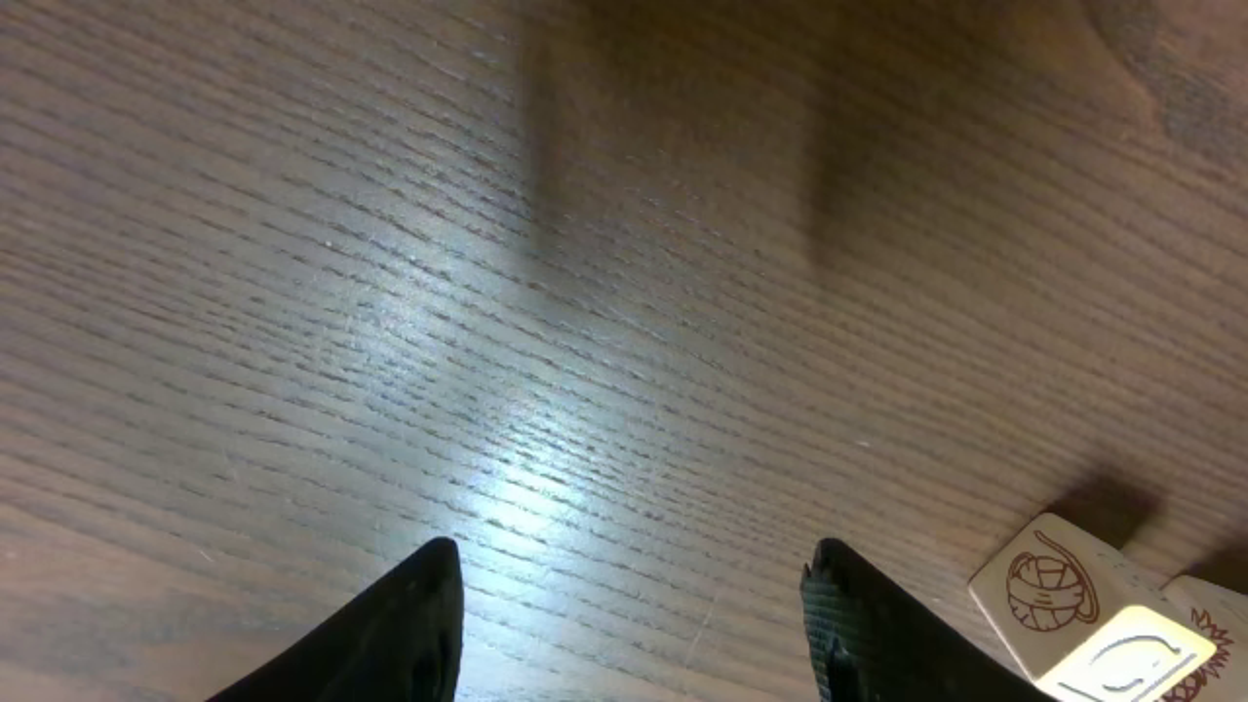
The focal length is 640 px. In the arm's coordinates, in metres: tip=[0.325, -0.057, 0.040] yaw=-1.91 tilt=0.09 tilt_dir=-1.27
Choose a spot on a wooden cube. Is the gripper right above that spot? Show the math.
Wooden cube: pixel (1102, 642)
Spot straight below the gripper: (608, 413)
Error right in the image ≈ 0.106 m
Error up in the image ≈ -0.042 m
Image right, in the arm's axes = (cos(yaw), sin(yaw)) = (cos(-1.91), sin(-1.91)) = (-0.333, -0.943)
Image up, in the arm's axes = (-sin(yaw), cos(yaw)) = (0.943, -0.333)
Move = error right · image right + error up · image up = 0.106 · (-0.333, -0.943) + (-0.042) · (0.943, -0.333) = (-0.075, -0.086) m
New position = tip + move = (0.325, -0.057) + (-0.075, -0.086) = (0.250, -0.143) m
Distance to move = √((-0.075)² + (-0.086)²) = 0.114 m
Lined up (within 0.02 m)? 0.114 ≥ 0.02, so no
